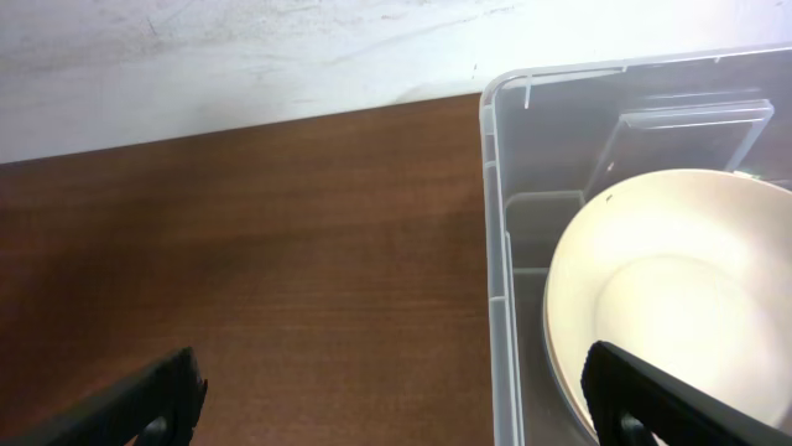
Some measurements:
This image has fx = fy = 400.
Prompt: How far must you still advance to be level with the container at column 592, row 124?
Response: ~21.5 cm

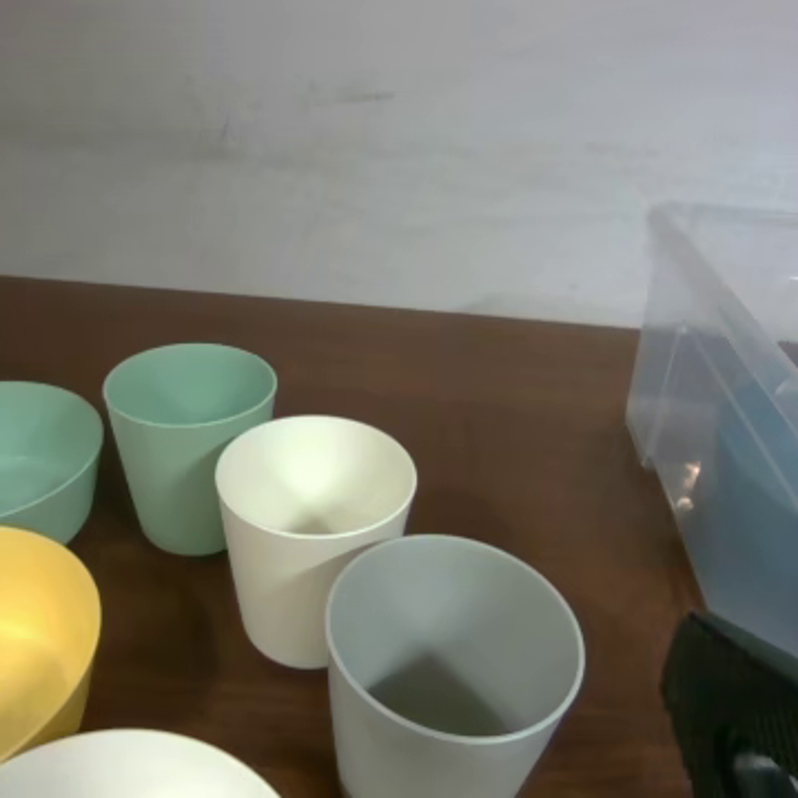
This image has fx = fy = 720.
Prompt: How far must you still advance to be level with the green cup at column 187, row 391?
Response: ~26.5 cm

